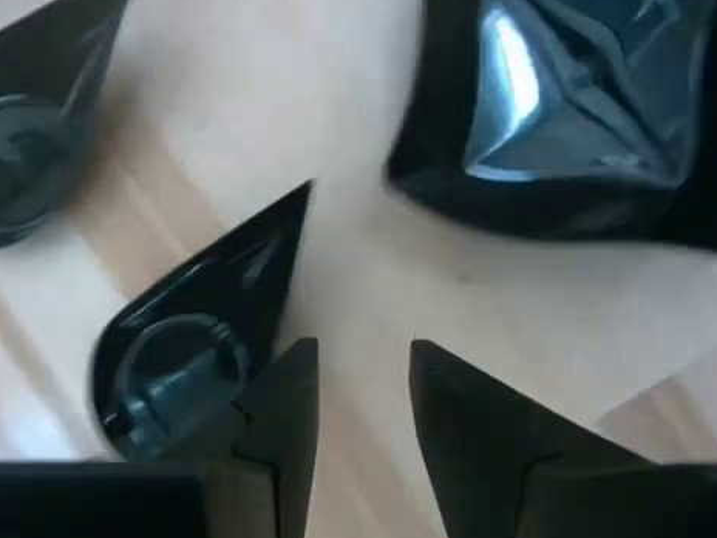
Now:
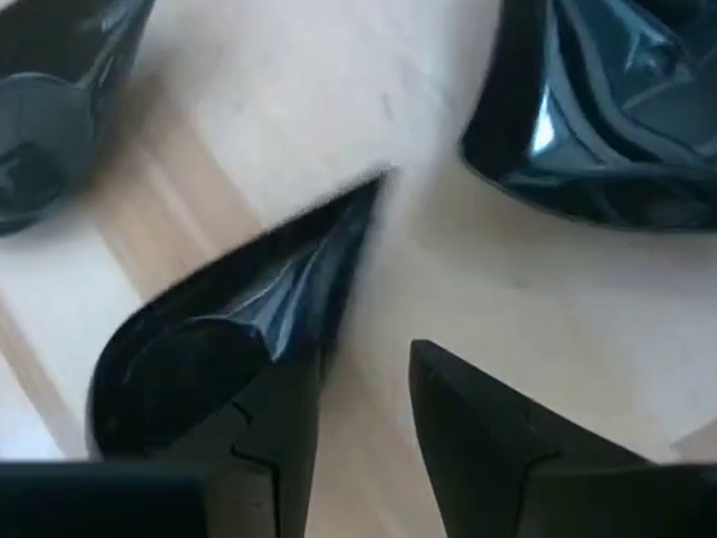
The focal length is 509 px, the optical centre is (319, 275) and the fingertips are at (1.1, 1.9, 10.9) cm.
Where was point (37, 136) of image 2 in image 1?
[25, 156]
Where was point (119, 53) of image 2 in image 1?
[93, 74]
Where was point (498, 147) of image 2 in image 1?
[429, 158]
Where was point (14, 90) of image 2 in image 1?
[0, 112]
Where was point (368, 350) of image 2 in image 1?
[336, 350]
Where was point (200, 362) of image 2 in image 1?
[179, 359]
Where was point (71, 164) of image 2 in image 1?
[57, 180]
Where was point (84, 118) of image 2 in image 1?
[65, 136]
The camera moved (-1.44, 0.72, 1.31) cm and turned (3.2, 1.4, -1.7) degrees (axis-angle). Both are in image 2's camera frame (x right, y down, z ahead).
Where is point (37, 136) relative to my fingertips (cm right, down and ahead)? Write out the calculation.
Match in image 1: (25, 156)
Lens distortion: small
Without the rotation = (25, 156) rotated by (-3.2, -1.4, 1.7) degrees = (15, 175)
Shift in y = 175 - 136 = 39 px
Pixels from centre = 175 - 275 = -100 px
Depth = (focal length * move down - pixels from centre * move ahead) / shift = (509 * 0.72 - (-100) * 1.31) / 39 = (366.48 - (-131)) / 39 = 497.48 / 39 = 12.8 cm
Right of the camera = (x - centre x) * depth / focal length = (37 - 319) * 12.8 / 509 = -7.1 cm
Down from the camera = (y - centre y) * depth / focal length = (136 - 275) * 12.8 / 509 = -3.5 cm
From the fingertips = (right, down, depth) - fingertips = (-7.1, -3.5, 12.8) - (1.1, 1.9, 10.9) = (-8.2, -5.4, 1.9) cm
Is that point where the fingertips would close? no
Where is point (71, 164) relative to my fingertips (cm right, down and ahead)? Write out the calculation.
Match in image 1: (57, 180)
Lens distortion: small
Without the rotation = (57, 180) rotated by (-3.2, -1.4, 1.7) degrees = (46, 200)
Shift in y = 200 - 164 = 36 px
Pixels from centre = 200 - 275 = -75 px
Depth = (focal length * move down - pixels from centre * move ahead) / shift = (509 * 0.72 - (-75) * 1.31) / 36 = (366.48 - (-98.25)) / 36 = 464.73 / 36 = 12.9 cm
Right of the camera = (x - centre x) * depth / focal length = (71 - 319) * 12.9 / 509 = -6.3 cm
Down from the camera = (y - centre y) * depth / focal length = (164 - 275) * 12.9 / 509 = -2.8 cm
From the fingertips = (right, down, depth) - fingertips = (-6.3, -2.8, 12.9) - (1.1, 1.9, 10.9) = (-7.4, -4.7, 2.0) cm
Is that point where the fingertips would close? no
